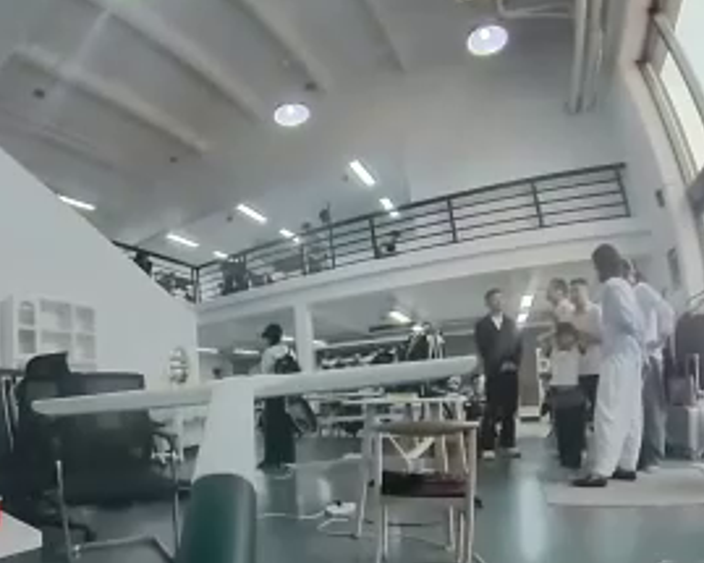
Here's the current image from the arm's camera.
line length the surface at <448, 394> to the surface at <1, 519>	7 feet
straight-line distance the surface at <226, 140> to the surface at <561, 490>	26 feet
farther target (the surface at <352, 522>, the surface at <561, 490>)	The surface at <561, 490>
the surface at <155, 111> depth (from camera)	22 feet
